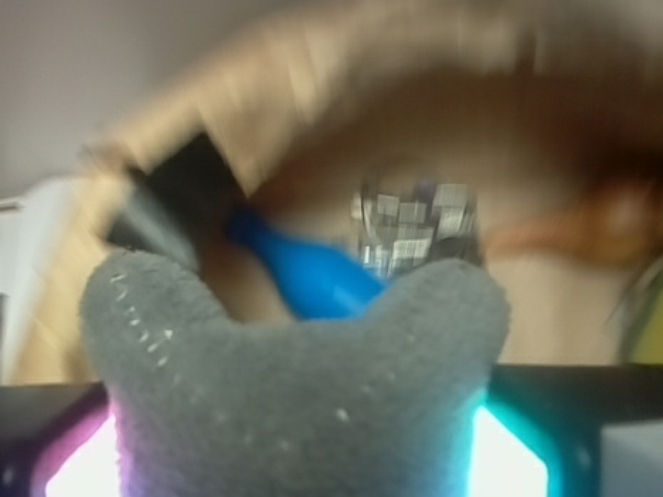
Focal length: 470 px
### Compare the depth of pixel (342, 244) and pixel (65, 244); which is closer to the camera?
pixel (65, 244)

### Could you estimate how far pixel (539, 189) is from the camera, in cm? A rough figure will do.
21

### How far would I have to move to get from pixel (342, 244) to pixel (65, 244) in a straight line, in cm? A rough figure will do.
12

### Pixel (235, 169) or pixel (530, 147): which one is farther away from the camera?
pixel (530, 147)

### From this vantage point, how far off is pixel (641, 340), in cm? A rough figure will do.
18

